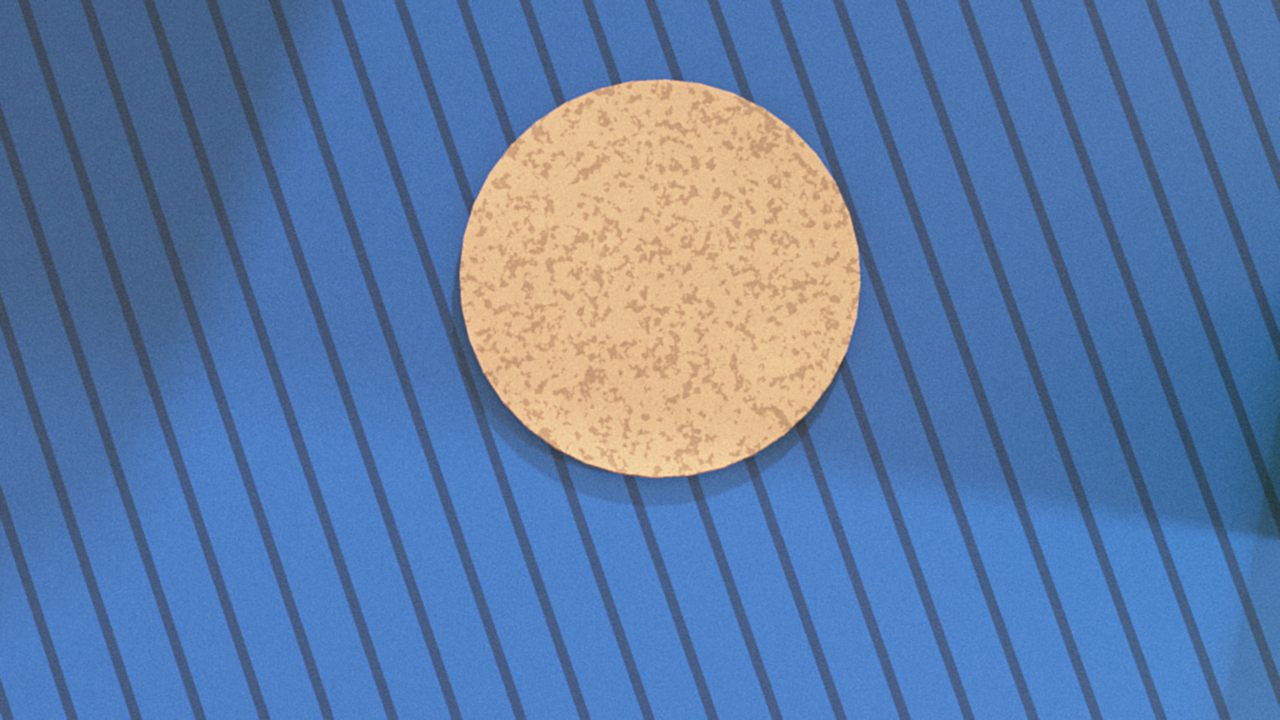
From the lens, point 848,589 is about 0.79 m away.
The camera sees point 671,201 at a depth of 0.80 m.
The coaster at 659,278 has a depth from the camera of 0.79 m.
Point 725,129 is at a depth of 0.80 m.
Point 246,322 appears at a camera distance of 0.80 m.
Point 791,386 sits 0.79 m from the camera.
